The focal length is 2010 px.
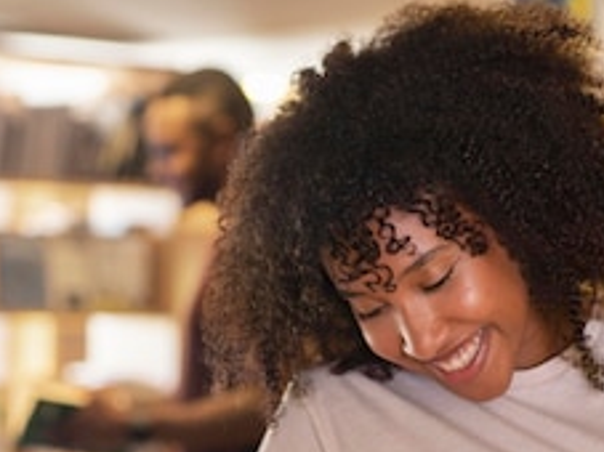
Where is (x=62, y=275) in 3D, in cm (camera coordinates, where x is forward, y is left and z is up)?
(595, 70, -15)

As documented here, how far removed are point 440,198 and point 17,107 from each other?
15.0 feet

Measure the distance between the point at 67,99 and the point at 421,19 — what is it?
4.92 m

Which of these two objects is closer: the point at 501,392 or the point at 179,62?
the point at 501,392

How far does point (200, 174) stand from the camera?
3026 mm

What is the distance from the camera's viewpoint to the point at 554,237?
4.97 feet

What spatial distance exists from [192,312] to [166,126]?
0.29 m

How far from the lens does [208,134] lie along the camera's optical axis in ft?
9.87

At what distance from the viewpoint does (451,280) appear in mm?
1482

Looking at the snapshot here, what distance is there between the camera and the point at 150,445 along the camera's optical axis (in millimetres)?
2916

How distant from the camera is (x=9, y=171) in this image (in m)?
5.95

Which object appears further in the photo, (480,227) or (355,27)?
(355,27)

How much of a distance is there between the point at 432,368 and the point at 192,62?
5.25 m

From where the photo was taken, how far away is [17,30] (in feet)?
20.3

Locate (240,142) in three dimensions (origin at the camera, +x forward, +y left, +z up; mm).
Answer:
(1682, 50, 69)

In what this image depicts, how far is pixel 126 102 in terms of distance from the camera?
6.14 metres

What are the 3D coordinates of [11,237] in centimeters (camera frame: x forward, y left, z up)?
(585, 83, -4)

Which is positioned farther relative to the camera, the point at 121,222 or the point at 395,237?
the point at 121,222

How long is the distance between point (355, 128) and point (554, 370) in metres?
0.24

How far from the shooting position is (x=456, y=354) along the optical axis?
1.47 metres

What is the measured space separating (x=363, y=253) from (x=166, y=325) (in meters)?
4.78
